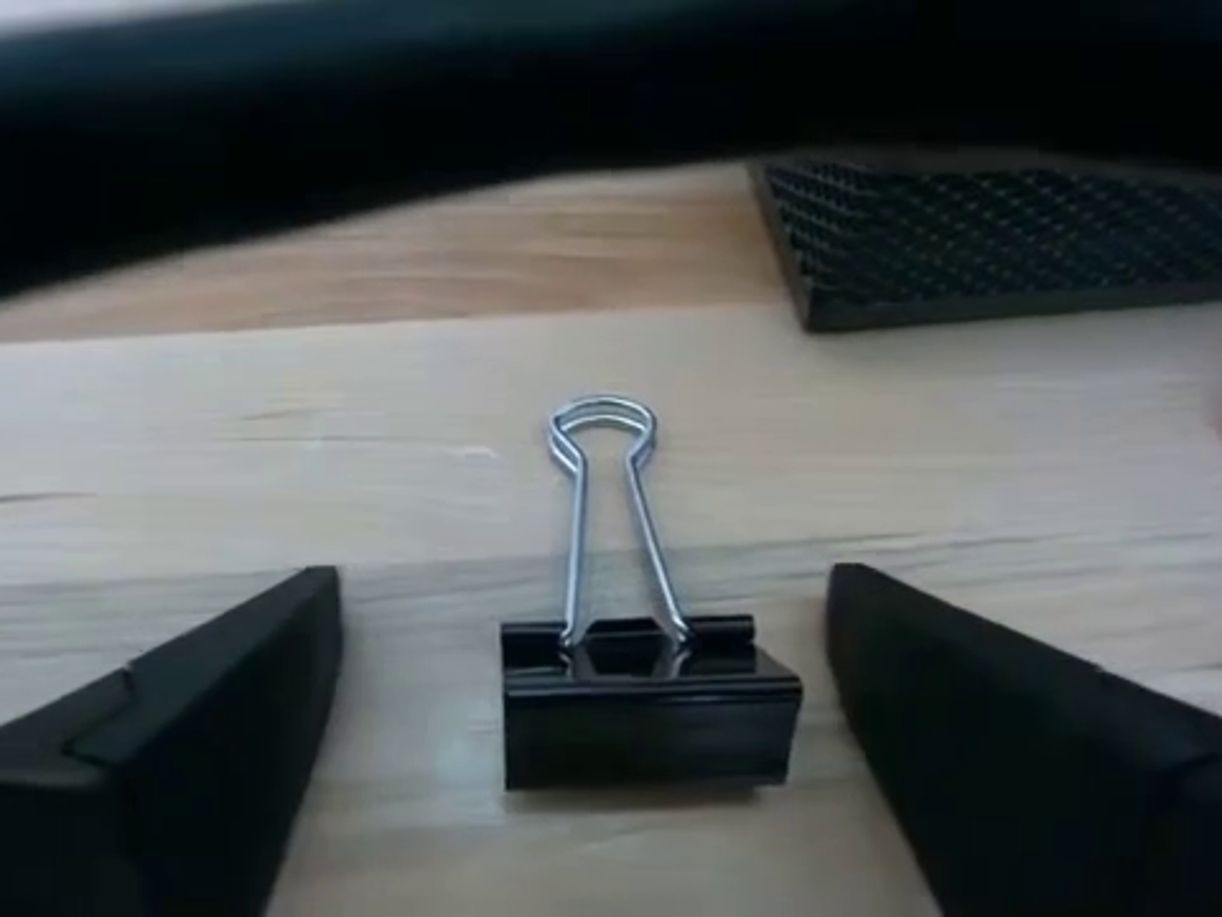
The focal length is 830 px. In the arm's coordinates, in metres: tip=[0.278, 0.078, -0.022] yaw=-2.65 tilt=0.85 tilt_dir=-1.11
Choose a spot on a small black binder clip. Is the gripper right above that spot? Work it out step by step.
Small black binder clip: at (653, 704)
Going straight down, the gripper lands at: (591, 611)
Error right in the image ≈ 0.004 m
Error up in the image ≈ -0.017 m
Image right, in the arm's axes = (cos(yaw), sin(yaw)) = (cos(-2.65), sin(-2.65)) = (-0.882, -0.472)
Image up, in the arm's axes = (-sin(yaw), cos(yaw)) = (0.472, -0.882)
Move = error right × image right + error up × image up = 0.004 × (-0.882, -0.472) + (-0.017) × (0.472, -0.882) = (-0.012, 0.013) m
Target = tip + move = (0.278, 0.078) + (-0.012, 0.013) = (0.266, 0.091) m
Distance to move = √((-0.012)² + 0.013²) = 0.018 m
Lined up (within 0.02 m)? 0.018 < 0.02, so yes
